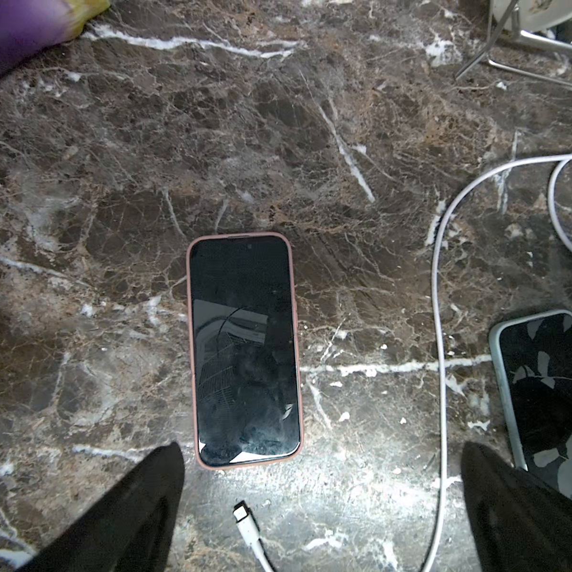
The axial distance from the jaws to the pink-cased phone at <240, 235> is 16 cm.
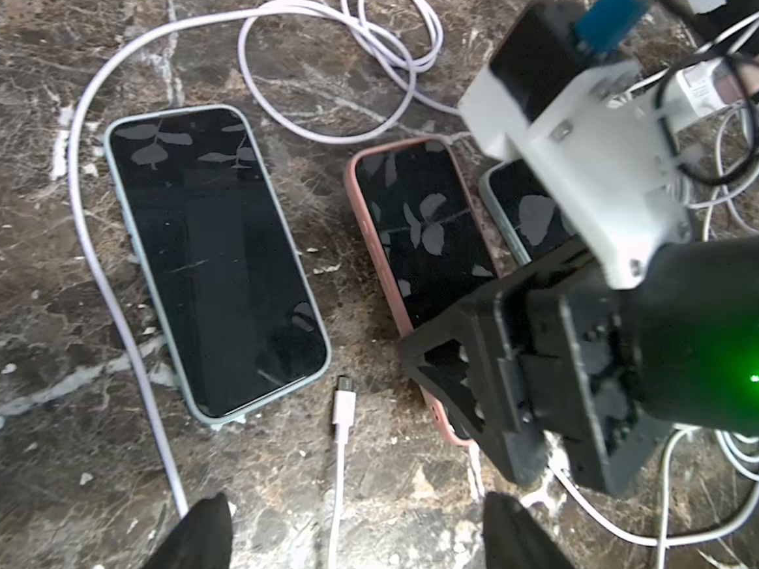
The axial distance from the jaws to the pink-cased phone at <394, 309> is 14 cm.
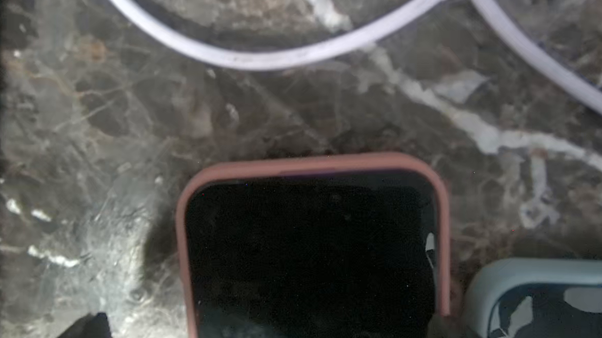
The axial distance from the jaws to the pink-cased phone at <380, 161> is 2 cm.
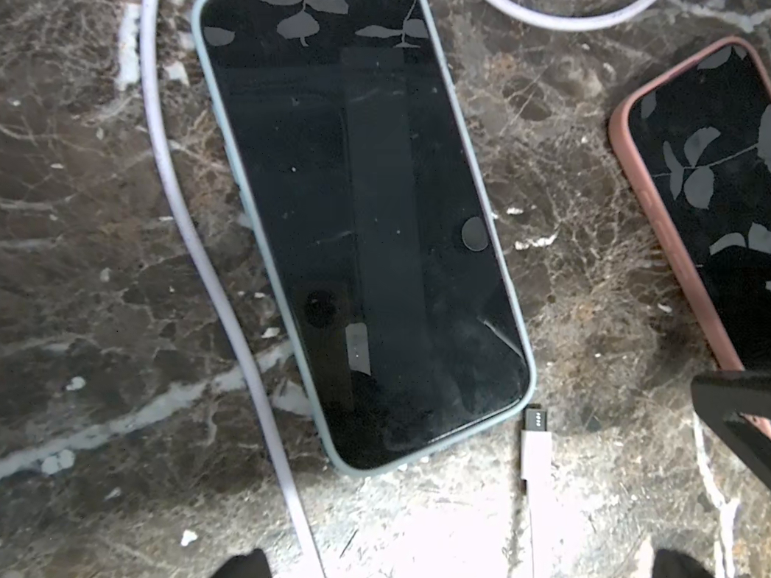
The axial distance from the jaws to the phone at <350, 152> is 10 cm.
